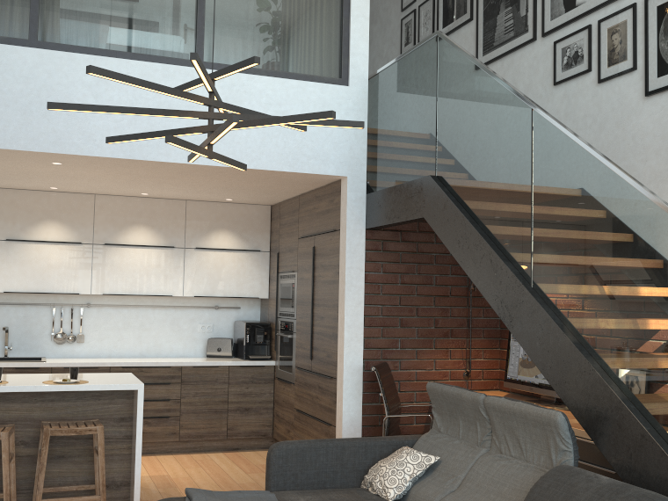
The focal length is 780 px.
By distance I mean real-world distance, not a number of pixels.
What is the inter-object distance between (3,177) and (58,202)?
32.1 inches

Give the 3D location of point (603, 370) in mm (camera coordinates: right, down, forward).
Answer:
(1197, 533, 3485)

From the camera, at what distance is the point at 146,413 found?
7.10 m

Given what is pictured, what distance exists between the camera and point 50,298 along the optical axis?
24.3ft

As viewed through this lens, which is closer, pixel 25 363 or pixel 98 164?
pixel 98 164

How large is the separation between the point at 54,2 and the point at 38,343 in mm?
3411

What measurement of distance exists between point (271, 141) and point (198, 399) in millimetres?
2796

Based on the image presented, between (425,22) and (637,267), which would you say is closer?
(637,267)

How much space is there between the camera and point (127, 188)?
22.6ft

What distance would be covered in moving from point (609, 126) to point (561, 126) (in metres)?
1.59

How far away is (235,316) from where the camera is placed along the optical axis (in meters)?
8.04

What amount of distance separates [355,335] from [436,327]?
2.29ft

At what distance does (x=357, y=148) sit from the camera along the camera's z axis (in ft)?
19.7

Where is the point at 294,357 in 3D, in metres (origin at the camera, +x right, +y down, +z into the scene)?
(-0.35, 0.96, 6.99)

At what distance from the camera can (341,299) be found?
19.6 feet

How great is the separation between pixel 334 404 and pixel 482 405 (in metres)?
2.14

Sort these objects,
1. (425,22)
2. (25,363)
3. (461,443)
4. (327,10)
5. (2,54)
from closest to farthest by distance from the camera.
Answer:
(461,443), (2,54), (327,10), (25,363), (425,22)

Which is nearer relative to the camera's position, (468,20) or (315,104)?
(315,104)

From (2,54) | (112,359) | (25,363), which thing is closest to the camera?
(2,54)

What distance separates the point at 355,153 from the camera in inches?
236

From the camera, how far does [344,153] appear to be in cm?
597

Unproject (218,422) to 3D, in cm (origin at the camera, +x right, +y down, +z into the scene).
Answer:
(-109, 162, 733)

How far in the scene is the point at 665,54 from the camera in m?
4.77
